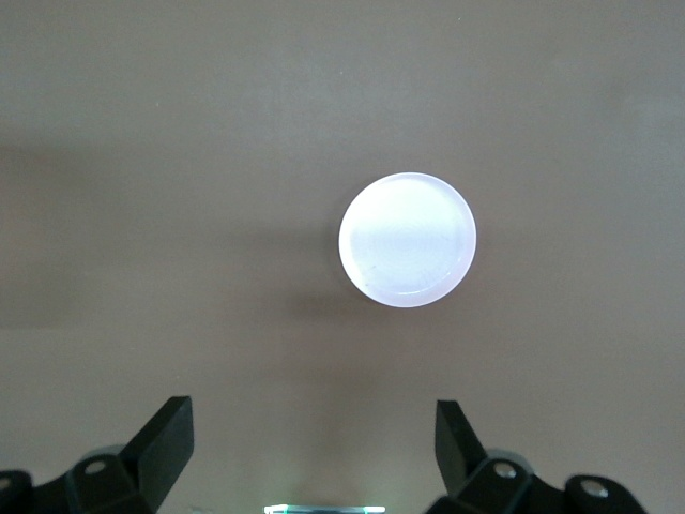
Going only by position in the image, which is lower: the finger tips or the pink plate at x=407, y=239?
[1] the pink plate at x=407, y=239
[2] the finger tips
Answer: [2]
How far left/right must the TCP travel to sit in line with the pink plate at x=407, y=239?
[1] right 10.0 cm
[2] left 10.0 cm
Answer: [1]
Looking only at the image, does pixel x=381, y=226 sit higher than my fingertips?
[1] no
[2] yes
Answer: [2]
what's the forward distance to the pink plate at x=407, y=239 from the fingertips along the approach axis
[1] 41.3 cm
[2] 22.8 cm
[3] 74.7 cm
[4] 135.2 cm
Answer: [1]
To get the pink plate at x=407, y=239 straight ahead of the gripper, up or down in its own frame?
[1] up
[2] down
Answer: [1]
